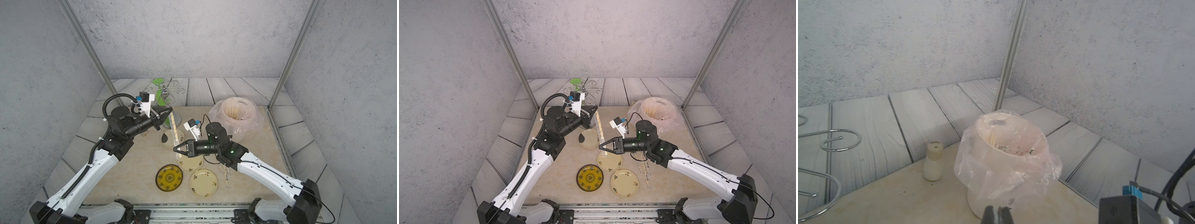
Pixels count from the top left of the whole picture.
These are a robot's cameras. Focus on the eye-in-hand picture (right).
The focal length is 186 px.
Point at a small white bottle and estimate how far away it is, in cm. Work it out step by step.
Location: (933, 161)
Edges: (932, 181), (933, 141)
Apparent size = √((933 − 932)² + (181 − 141)²) = 40 px
Real size ≈ 12.1 cm
Distance = focal length × real size / apparent size = 186 × 12.1 / 40 = 56.3 cm
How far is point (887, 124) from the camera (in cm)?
52.7
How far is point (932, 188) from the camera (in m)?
0.571
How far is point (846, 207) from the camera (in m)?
0.464
